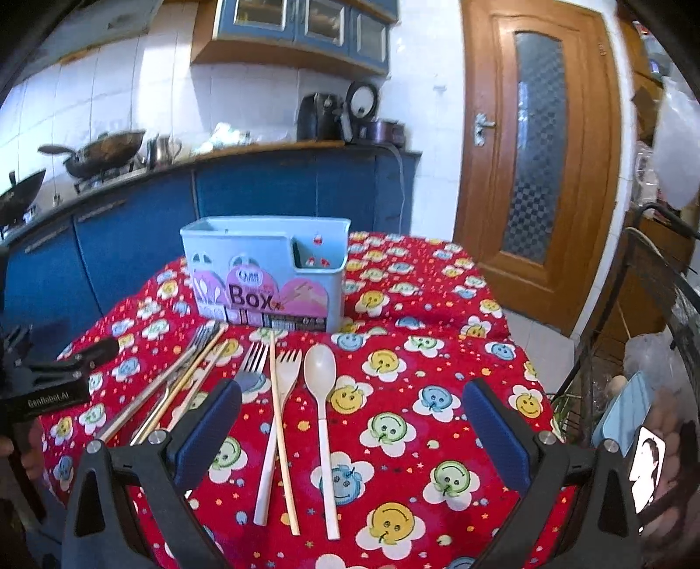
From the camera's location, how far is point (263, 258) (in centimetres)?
24.8

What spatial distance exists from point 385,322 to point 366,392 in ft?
0.423

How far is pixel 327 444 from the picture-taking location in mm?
164

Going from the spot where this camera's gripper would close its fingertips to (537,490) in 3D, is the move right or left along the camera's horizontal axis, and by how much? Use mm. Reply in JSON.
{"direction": "right", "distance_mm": 44}

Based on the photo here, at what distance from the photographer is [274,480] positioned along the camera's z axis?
144mm

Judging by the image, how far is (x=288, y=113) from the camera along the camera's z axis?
1184 mm

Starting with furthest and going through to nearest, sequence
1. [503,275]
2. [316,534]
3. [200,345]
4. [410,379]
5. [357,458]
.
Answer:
1. [503,275]
2. [200,345]
3. [410,379]
4. [357,458]
5. [316,534]

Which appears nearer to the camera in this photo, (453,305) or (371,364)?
(371,364)

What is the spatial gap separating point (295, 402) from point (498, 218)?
139.0 cm

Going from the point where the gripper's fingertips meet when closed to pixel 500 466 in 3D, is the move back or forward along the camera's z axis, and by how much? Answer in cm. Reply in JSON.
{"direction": "back", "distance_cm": 6.3}

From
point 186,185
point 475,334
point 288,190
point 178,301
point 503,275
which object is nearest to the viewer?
point 475,334

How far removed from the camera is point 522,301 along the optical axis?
1.282m

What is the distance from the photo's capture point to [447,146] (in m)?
1.234

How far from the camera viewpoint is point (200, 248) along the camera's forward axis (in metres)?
0.256

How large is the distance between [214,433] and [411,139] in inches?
66.26

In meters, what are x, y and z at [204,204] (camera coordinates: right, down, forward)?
(-0.431, -0.293, 0.668)

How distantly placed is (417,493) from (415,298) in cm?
24.1

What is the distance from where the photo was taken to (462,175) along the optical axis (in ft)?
4.031

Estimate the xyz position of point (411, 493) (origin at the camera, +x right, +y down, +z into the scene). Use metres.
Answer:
(0.038, 0.120, 0.136)

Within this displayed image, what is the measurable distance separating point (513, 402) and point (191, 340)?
0.330m

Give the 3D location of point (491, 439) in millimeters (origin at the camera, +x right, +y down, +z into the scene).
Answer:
(49, 48, 76)

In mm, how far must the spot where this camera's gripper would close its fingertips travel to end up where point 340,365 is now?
113

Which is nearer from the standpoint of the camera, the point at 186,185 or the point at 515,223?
the point at 186,185

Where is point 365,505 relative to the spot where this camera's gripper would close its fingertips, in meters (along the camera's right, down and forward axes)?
(0.008, 0.086, 0.001)

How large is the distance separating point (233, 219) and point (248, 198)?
0.558 m

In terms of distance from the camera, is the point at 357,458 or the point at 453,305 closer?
the point at 357,458

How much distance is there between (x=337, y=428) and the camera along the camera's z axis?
0.183m
